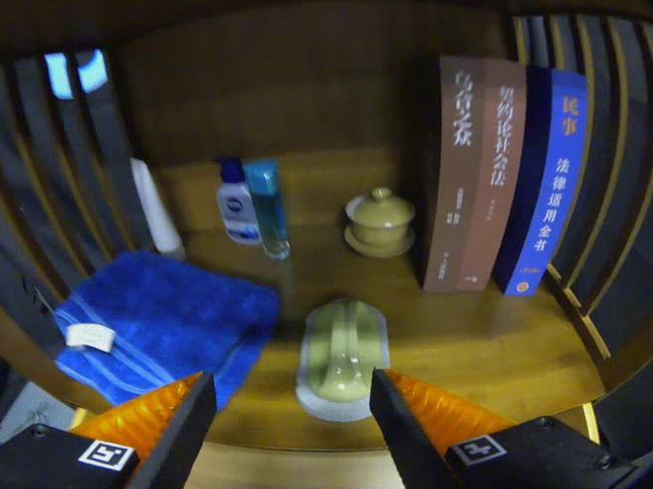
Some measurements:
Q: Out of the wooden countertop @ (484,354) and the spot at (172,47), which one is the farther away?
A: the spot at (172,47)
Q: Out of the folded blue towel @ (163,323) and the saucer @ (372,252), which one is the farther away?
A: the saucer
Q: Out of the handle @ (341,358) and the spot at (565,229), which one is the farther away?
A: the spot at (565,229)
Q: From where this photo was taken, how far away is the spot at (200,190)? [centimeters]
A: Estimated at 43.2 cm.
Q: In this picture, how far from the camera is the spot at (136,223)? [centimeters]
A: Maybe 38.0 cm.
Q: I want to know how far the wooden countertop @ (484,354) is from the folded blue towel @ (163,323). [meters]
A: 0.286 m or so.
